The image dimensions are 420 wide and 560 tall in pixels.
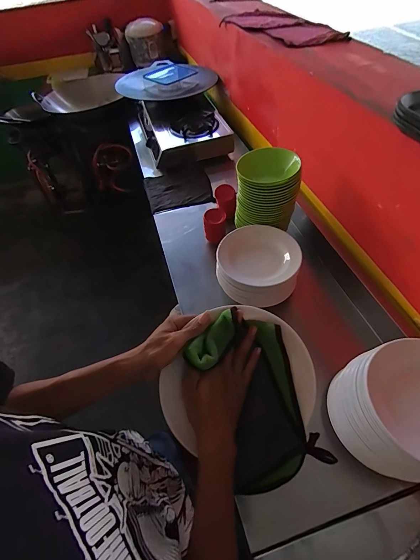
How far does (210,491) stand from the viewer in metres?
0.34

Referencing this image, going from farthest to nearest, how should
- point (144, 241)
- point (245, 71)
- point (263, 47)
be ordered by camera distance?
point (144, 241) > point (245, 71) > point (263, 47)

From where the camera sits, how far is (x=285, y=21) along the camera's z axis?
115.6 centimetres

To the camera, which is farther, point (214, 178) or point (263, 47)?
point (214, 178)

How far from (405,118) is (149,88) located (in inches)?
58.90

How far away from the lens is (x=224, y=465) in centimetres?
35.4

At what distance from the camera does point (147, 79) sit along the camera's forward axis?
5.138 ft

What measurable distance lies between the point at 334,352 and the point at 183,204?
77.5 centimetres

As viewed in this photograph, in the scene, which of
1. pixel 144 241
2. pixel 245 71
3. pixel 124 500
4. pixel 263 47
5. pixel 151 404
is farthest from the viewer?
pixel 144 241

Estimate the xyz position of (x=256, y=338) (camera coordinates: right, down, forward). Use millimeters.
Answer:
(71, 88, 431)

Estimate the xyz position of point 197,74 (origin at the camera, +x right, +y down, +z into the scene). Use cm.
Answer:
(-6.9, -112.3, 154.9)

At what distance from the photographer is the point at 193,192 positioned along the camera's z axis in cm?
118.5

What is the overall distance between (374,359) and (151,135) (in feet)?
4.36

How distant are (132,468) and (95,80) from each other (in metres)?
2.51

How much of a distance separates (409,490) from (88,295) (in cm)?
197.2

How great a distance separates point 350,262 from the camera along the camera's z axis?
821 mm

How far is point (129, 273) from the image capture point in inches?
82.28

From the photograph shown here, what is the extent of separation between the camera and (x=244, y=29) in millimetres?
1192

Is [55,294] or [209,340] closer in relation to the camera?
[209,340]

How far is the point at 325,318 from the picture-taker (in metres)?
0.86

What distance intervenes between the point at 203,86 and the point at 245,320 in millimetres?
1623

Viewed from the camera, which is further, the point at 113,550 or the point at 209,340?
the point at 209,340

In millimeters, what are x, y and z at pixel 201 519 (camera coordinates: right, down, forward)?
(-10, 286, 339)
